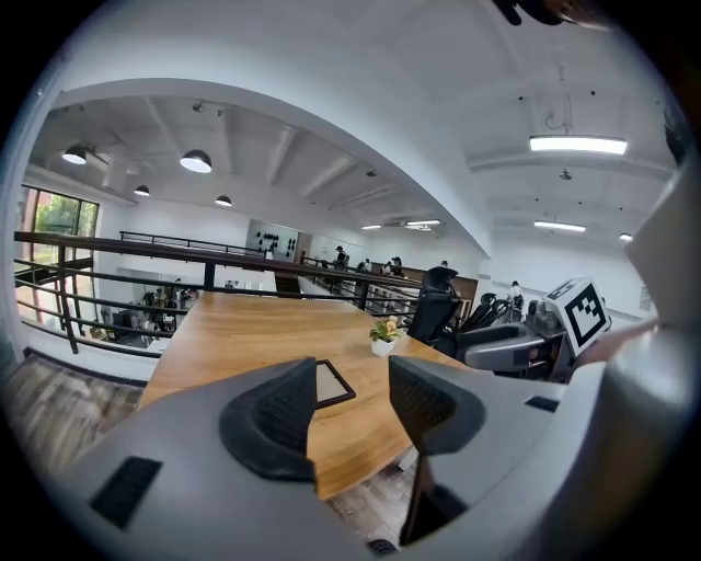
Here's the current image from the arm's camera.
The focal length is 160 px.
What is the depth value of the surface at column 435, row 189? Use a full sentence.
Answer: The surface at column 435, row 189 sits 192.7cm from the camera.
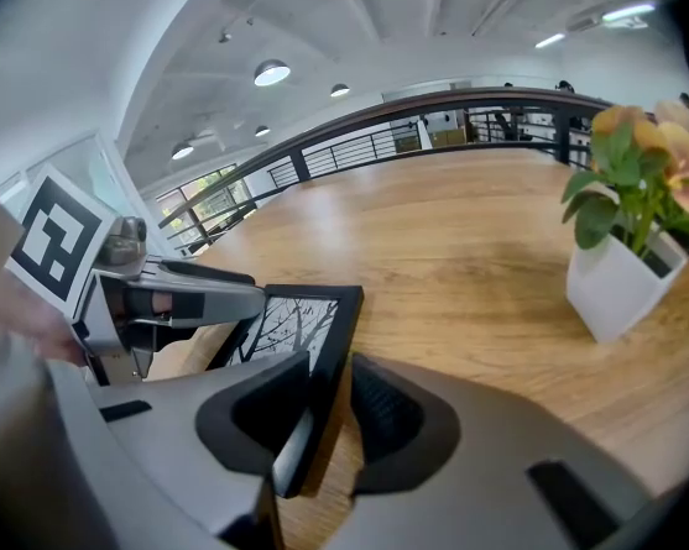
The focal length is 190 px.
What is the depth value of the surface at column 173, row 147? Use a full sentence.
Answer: The surface at column 173, row 147 sits 260.1cm from the camera.
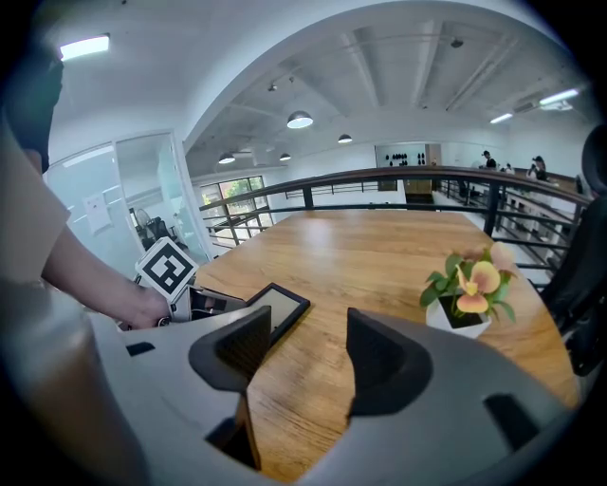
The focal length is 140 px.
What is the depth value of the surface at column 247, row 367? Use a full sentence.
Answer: The surface at column 247, row 367 sits 6.3cm from the camera.
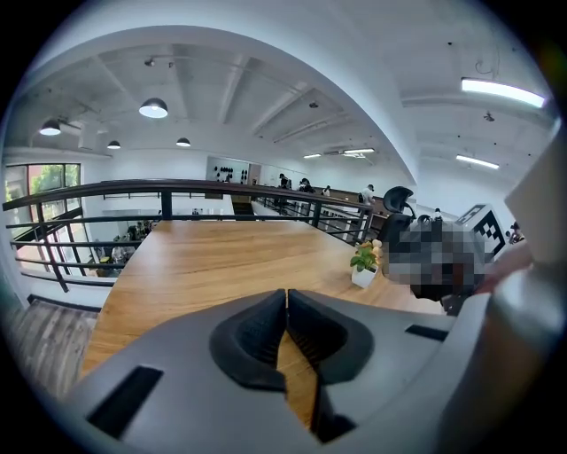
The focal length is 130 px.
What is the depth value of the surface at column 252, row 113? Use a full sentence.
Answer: The surface at column 252, row 113 sits 373.5cm from the camera.
